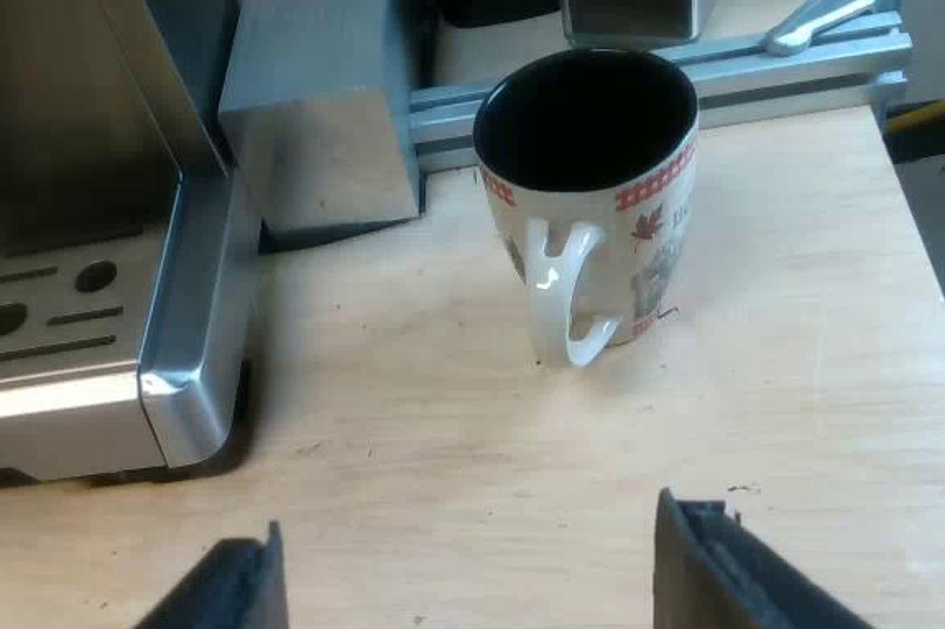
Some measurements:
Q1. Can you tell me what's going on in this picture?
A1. A gripper's two dark fingers reach over a pale work surface towards a white patterned mug with a black inside, with shiny metal equipment to the left and behind it.

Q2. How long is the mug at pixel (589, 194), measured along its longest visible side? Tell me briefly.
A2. The longest side of the mug at pixel (589, 194) is approximately 12.2 cm.

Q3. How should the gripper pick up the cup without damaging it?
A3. Close gently around its handle or body and keep it upright, since it could chip or spill.

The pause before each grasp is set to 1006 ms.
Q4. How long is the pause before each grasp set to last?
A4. The pause before each grasp is set to 1006 ms.

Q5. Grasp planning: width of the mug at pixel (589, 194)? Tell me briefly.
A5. The mug at pixel (589, 194) is roughly 7.5 cm across.

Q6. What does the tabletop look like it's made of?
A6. Light-coloured wood, perhaps plywood

